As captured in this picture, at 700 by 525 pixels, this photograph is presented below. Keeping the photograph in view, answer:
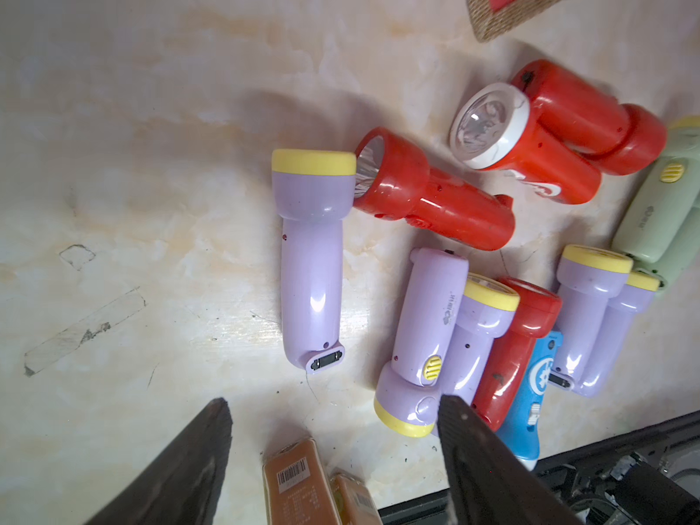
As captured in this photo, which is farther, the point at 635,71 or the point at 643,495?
the point at 643,495

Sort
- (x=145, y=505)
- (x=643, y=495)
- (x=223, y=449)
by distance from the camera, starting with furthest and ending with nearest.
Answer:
(x=643, y=495), (x=223, y=449), (x=145, y=505)

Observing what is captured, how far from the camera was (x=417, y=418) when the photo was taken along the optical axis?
0.694 ft

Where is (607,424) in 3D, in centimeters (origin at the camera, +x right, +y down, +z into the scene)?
(32.9, 19.4, 40.4)

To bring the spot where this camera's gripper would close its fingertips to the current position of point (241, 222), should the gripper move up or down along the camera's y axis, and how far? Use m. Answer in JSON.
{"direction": "up", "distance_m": 0.070}

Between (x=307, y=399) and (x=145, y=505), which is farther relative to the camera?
(x=307, y=399)

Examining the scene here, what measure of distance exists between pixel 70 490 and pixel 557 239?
0.410 metres

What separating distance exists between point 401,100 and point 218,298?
0.168m

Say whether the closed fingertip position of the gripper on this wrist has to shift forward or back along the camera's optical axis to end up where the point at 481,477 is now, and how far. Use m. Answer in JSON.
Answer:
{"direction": "back", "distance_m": 0.020}

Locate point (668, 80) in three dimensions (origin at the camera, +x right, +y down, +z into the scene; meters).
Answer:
(0.296, -0.159, 0.285)

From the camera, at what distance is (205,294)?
0.175 meters

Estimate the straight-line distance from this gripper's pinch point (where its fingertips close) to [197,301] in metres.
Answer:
0.120

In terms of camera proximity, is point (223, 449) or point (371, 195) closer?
point (223, 449)

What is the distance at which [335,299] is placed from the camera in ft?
0.571

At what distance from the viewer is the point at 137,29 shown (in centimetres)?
13.1

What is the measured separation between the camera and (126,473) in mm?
185

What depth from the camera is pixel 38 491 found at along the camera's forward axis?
0.550 feet

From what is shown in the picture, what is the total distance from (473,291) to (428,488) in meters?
0.210

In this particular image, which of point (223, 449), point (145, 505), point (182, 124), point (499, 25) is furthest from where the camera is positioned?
point (499, 25)

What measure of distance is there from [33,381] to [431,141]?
0.909 feet

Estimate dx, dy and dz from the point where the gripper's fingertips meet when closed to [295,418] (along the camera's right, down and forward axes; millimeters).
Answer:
(-36, 63, 127)

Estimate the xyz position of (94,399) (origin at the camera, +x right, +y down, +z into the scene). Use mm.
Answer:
(-152, 76, 166)

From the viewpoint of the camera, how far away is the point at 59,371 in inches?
6.14

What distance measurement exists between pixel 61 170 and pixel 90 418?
0.442 feet

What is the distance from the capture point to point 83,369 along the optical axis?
160mm

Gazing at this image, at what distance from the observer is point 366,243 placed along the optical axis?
21.0cm

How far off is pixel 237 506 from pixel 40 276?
200 mm
